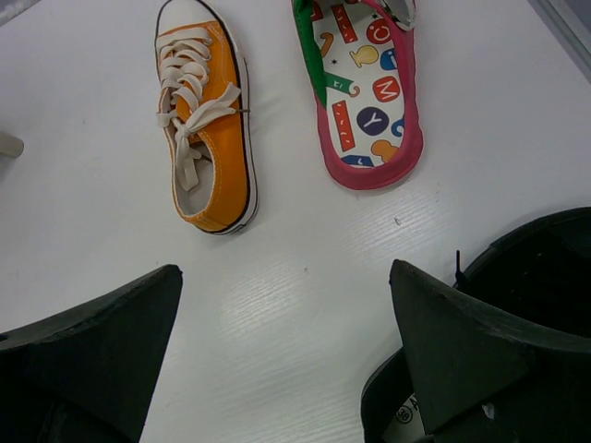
Would a gripper nudging the orange sneaker at (206, 138) straight to the image's vertical midline push it left or right? Return JSON. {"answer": "right"}
To measure how far the black strap shoe at (525, 268) is from the gripper, holding the tape's zero end at the gripper, which way would the tape run as seen from the camera, left or right? Return JSON. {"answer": "right"}
If I flick the orange sneaker at (206, 138) sideways toward whichever left-or-right border of the image is farthest, does it go left or right? Return JSON. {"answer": "right"}
